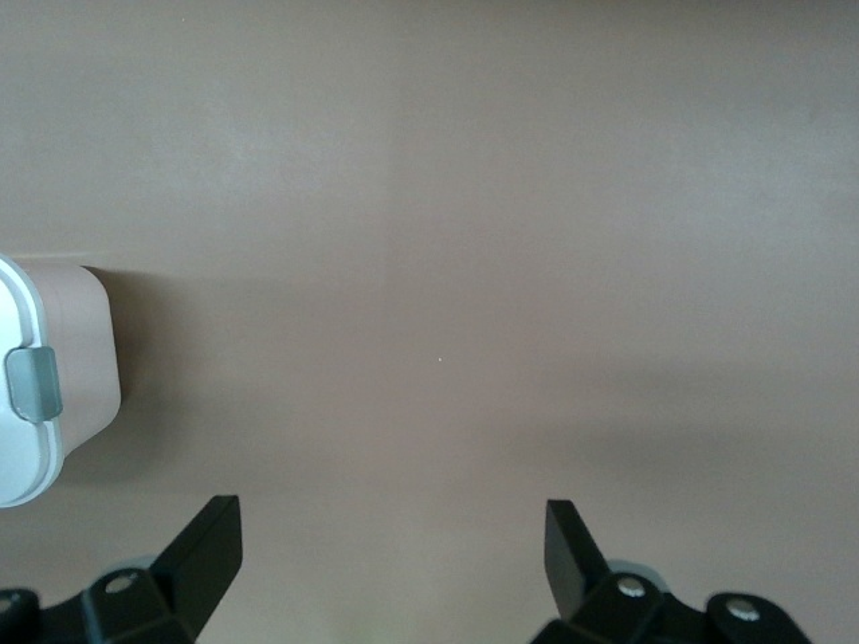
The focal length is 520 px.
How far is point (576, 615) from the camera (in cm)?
10.4
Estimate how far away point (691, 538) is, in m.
0.61
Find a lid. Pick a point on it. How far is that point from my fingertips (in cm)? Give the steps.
Where the fingertips would meet: pixel (398, 513), depth ≈ 16.4 cm
Lid: pixel (31, 403), depth ≈ 43.4 cm
Forward = object depth - fingertip depth = 43.4 - 16.4 = 27.0 cm
Right of the fingertips ≈ -32.8 cm
Down from the fingertips ≈ 0.7 cm
Distance = √(forward² + right² + down²) = √(27.0² + (-32.8)² + 0.7²) = 42.5 cm
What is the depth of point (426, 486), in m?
0.61
